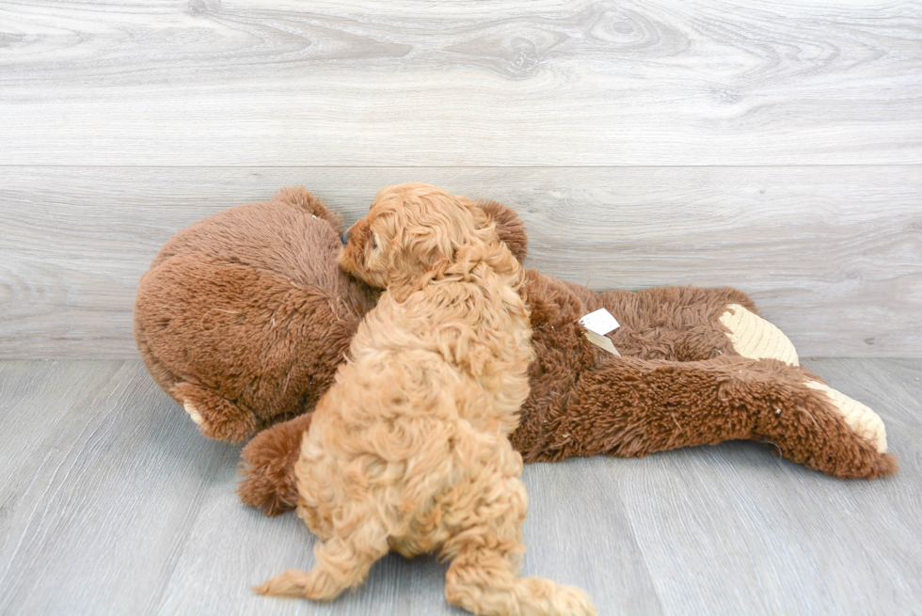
What would the brown teddy bear near (586, 396) measure tip to tip? Reply in plain English. Measured along its longest side, the brown teddy bear near (586, 396) is about 60.0 cm.
Judging by the image, how wide do you think the brown teddy bear near (586, 396) is? Reply in plain English. From the image, the width of the brown teddy bear near (586, 396) is estimated at 20.5 cm.
How far away does the brown teddy bear near (586, 396) sit from the point where this was shot? Reply in plain English. Relative to the camera, the brown teddy bear near (586, 396) sits at a depth of 65.3 cm.
